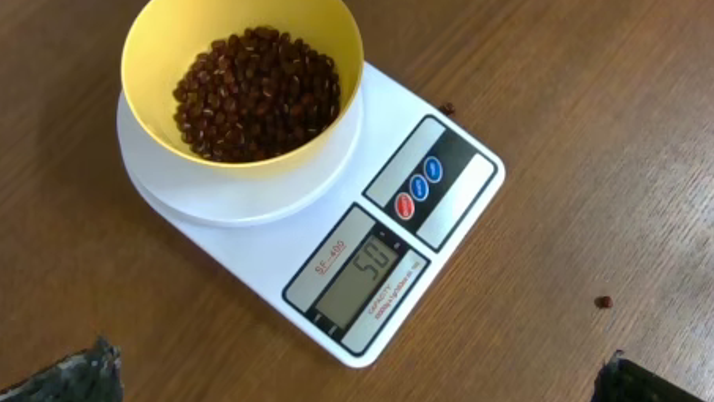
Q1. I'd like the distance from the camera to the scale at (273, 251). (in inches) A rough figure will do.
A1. About 11 inches

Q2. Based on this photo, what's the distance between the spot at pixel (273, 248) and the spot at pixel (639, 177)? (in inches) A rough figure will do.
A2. About 9 inches

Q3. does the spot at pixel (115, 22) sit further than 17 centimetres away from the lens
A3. Yes

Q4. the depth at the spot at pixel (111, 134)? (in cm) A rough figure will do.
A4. About 33 centimetres

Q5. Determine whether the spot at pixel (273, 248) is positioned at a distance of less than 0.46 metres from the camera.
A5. Yes

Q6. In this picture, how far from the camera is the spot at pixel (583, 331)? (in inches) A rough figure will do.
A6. About 12 inches

